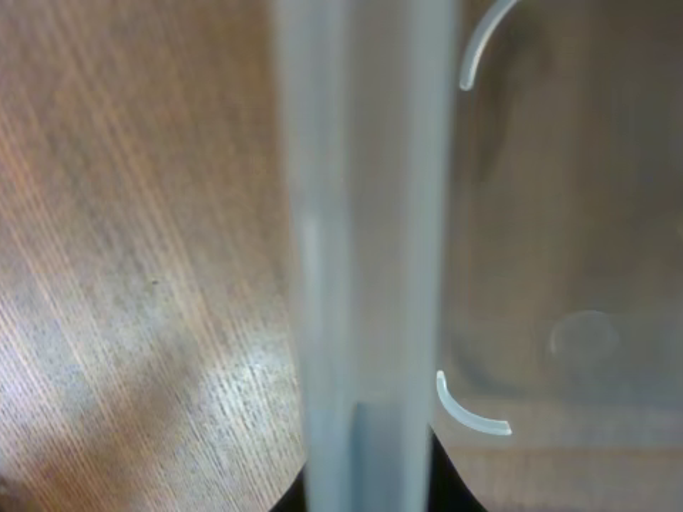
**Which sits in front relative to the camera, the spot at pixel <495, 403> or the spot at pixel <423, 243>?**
Measured from the camera, the closer of the spot at pixel <495, 403> and the spot at pixel <423, 243> is the spot at pixel <423, 243>.

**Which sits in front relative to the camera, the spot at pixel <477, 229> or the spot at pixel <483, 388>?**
Measured from the camera, the closer of the spot at pixel <477, 229> and the spot at pixel <483, 388> is the spot at pixel <477, 229>.

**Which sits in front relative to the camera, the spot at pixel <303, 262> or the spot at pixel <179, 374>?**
Measured from the camera, the closer of the spot at pixel <303, 262> and the spot at pixel <179, 374> is the spot at pixel <303, 262>.

